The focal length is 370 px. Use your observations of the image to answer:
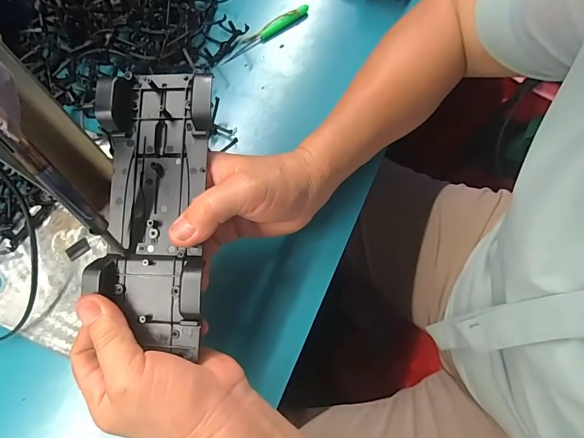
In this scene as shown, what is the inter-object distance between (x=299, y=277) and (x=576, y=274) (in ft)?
0.607

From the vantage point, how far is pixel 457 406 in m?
0.393

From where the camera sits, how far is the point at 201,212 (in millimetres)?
228

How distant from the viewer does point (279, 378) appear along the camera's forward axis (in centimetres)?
28.9

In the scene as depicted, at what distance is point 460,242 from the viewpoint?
48.0cm

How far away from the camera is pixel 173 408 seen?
0.656ft

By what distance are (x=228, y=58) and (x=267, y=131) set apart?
0.330 ft

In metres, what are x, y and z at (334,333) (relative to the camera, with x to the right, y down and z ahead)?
(0.061, 0.171, 0.565)

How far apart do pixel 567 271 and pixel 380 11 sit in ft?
1.082

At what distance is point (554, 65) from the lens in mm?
283

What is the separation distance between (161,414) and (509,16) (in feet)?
1.125

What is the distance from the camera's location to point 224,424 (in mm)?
206

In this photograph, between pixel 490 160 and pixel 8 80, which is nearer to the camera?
pixel 8 80

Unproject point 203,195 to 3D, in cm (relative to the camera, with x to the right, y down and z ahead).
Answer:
(-5.7, -1.5, 23.2)

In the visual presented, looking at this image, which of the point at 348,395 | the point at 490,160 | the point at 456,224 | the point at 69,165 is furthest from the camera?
the point at 490,160

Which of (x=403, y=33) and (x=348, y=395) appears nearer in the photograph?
(x=403, y=33)

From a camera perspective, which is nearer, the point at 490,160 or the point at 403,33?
the point at 403,33

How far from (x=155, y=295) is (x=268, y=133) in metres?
0.210

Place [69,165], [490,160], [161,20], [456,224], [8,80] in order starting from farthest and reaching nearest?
[490,160]
[456,224]
[161,20]
[69,165]
[8,80]

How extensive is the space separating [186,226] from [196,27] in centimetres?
27.3

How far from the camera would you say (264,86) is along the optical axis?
388 millimetres

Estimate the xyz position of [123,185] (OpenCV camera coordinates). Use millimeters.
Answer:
(-118, -23, 250)

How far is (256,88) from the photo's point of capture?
0.388 metres
